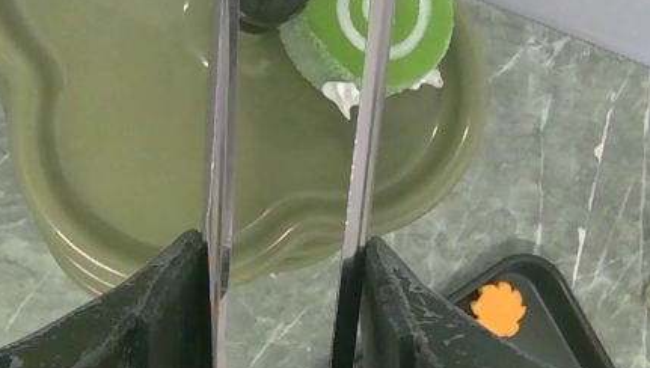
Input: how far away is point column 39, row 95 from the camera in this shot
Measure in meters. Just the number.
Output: 0.222
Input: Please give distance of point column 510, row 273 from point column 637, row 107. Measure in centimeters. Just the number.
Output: 19.4
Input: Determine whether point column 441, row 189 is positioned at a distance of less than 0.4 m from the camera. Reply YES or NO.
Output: YES
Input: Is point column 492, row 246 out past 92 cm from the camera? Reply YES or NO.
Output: NO
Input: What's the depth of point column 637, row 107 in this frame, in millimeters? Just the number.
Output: 575
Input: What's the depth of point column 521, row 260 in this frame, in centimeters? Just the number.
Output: 51.0
